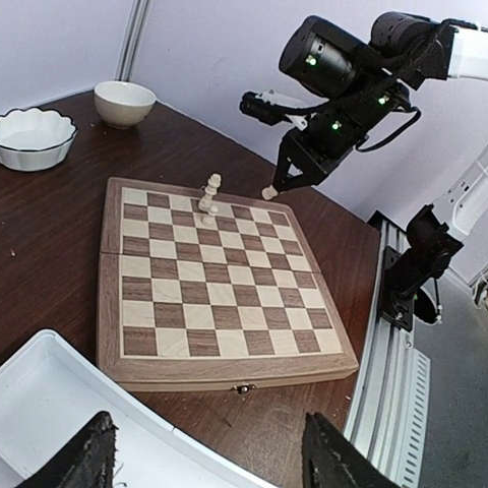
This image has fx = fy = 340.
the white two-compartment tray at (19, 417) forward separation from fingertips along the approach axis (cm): 9.2
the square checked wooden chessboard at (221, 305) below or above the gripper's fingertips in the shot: above
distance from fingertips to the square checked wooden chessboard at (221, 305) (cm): 26.6
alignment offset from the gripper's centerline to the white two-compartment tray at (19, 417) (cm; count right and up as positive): (-15.8, -13.3)
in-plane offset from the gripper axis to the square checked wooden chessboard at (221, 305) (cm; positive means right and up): (1.2, -11.1)
